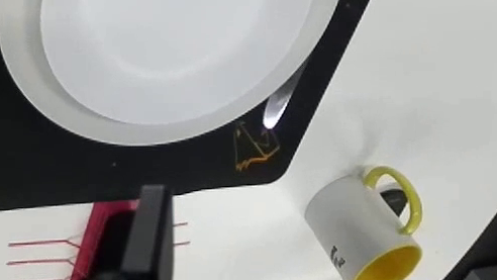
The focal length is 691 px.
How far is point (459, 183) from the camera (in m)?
0.821
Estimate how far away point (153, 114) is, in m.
0.516
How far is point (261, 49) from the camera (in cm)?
52.2
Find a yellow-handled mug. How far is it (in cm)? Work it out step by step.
Location: (355, 230)
Endpoints: (343, 176), (405, 278)
Size in pixels = sqrt((405 - 343)**2 + (278 - 176)**2) = 119 px
Actual size ~ 11.8 cm
Depth = focal length * actual size / size in pixels = 691 * 11.8 / 119 = 68.5 cm
